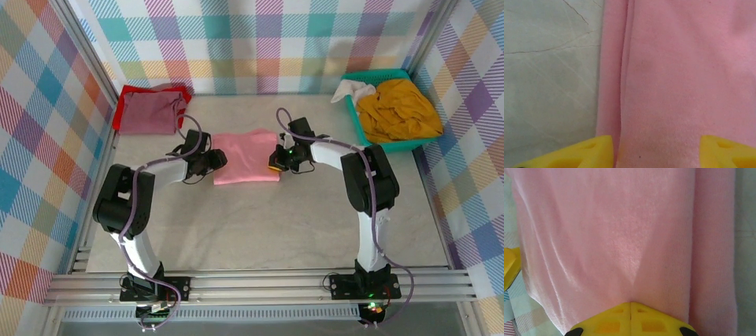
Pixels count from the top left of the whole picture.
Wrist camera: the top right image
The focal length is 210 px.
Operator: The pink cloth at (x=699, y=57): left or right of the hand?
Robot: right
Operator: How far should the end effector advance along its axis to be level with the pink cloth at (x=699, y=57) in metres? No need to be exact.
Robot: 0.05 metres
